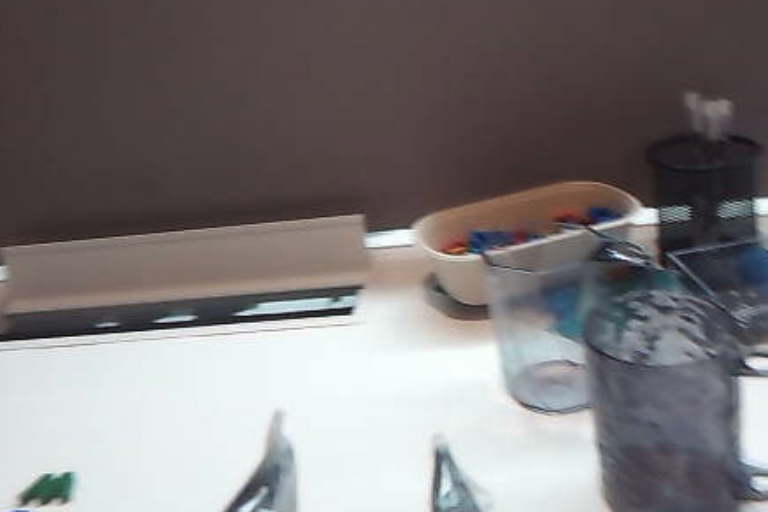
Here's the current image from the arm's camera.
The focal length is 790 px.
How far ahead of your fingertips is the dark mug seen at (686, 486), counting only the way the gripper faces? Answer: 18.6 cm
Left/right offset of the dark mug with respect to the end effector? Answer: right by 12.8 cm
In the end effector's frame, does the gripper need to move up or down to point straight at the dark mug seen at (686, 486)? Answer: down
